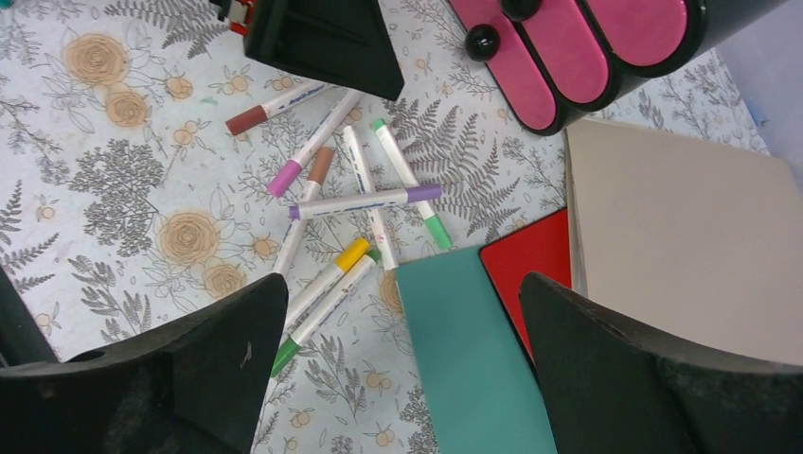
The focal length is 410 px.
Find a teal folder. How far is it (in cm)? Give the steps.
Pixel: (477, 380)
Endpoints: (421, 374), (519, 347)
Size in pixels = √((519 − 421)² + (374 − 347)²) = 102 px
Actual size ≈ 9.0 cm
Distance = focal length × actual size / size in pixels = 410 × 9.0 / 102 = 36.2 cm
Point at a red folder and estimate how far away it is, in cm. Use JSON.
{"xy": [527, 251], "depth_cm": 36.8}
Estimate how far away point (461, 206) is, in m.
0.366
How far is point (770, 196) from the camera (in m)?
0.454
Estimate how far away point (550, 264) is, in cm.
37.0
